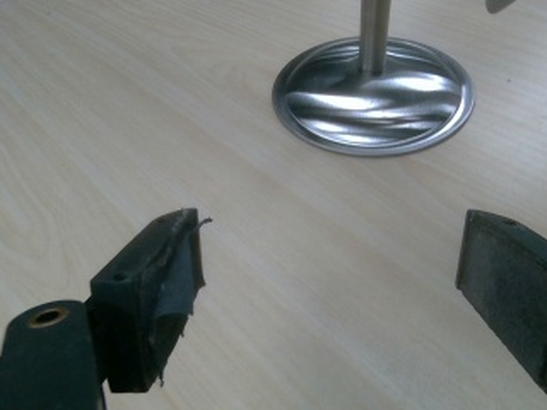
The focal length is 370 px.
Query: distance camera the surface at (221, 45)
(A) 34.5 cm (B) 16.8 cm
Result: (A)
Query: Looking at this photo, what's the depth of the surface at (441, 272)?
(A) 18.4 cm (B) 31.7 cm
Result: (A)
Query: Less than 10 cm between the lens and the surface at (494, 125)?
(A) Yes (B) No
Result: (B)
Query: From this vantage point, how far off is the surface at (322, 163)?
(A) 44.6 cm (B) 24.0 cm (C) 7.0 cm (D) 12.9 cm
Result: (B)
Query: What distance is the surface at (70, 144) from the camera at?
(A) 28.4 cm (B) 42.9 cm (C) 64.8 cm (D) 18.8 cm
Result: (A)
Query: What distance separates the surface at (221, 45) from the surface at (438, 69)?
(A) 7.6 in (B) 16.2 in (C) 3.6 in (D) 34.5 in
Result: (A)
